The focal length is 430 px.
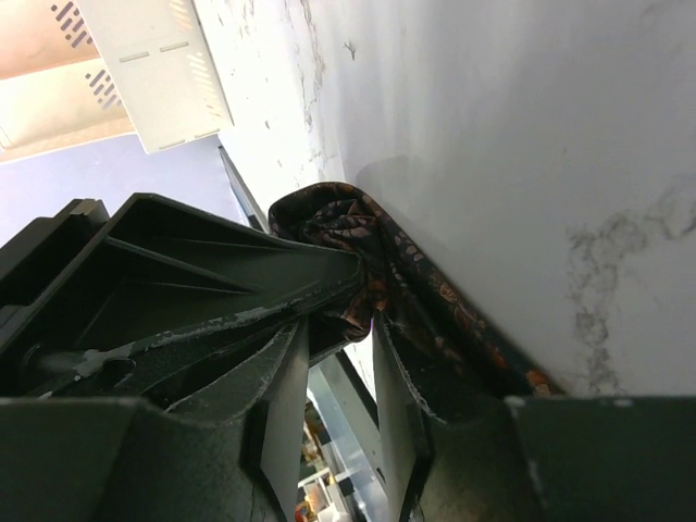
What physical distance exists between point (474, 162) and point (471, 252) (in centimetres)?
2.4

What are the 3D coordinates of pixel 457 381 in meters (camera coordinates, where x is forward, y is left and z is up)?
(0.086, -0.023, -0.024)

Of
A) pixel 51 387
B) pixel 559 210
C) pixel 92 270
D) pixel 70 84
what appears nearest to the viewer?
pixel 559 210

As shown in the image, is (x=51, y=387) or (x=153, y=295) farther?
(x=153, y=295)

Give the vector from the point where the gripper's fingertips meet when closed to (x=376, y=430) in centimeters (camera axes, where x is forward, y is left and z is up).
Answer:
(17.3, -2.5, -10.7)

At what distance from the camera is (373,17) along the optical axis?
102 millimetres

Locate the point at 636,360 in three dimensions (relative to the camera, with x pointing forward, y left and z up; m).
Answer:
(0.068, -0.047, -0.016)

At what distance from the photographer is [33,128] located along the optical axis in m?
0.569

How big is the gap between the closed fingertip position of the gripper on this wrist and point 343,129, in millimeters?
68

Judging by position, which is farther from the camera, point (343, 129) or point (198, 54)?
point (198, 54)

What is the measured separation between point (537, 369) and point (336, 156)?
0.110m

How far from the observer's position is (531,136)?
71mm

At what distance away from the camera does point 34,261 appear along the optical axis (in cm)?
12.2

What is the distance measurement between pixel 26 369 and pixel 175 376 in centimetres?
3.4

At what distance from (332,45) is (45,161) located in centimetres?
68.3

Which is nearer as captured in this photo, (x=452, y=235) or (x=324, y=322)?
(x=452, y=235)

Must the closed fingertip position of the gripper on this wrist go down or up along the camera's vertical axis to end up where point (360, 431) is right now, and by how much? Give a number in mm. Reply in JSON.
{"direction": "down", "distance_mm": 134}

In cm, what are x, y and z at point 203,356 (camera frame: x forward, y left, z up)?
(11.8, 4.0, -2.6)

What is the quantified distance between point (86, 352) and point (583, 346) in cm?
11.0

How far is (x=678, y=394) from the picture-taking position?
0.207 ft

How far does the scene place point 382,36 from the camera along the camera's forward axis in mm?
102

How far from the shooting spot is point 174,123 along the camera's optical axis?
407mm

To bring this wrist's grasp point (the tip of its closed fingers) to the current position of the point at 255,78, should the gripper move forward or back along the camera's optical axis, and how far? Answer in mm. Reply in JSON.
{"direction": "forward", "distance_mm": 105}

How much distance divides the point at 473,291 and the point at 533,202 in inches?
1.46

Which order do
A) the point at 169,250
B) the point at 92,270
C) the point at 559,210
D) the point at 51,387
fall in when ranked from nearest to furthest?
the point at 559,210
the point at 51,387
the point at 92,270
the point at 169,250

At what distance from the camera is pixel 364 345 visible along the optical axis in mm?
259

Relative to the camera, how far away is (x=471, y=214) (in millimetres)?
96
